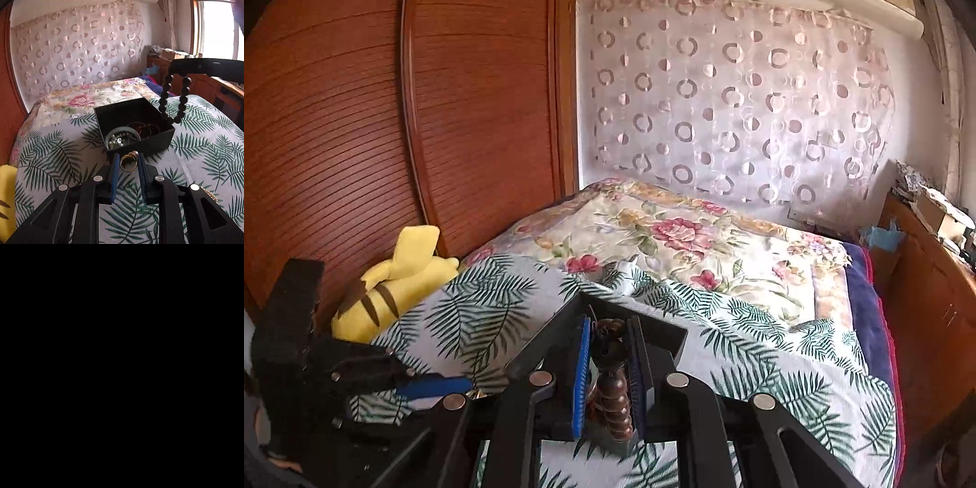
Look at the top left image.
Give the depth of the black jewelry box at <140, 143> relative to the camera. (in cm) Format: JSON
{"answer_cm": 18.0}
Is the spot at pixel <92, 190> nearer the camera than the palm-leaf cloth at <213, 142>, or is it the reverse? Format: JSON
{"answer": "spot at pixel <92, 190>"}
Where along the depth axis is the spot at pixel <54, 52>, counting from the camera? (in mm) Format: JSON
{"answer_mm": 1381}
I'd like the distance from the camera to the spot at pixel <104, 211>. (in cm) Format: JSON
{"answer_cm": 13.7}
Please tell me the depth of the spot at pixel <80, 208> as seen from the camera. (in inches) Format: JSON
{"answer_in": 1.8}
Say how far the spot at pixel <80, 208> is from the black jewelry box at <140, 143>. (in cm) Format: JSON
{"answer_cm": 14.4}
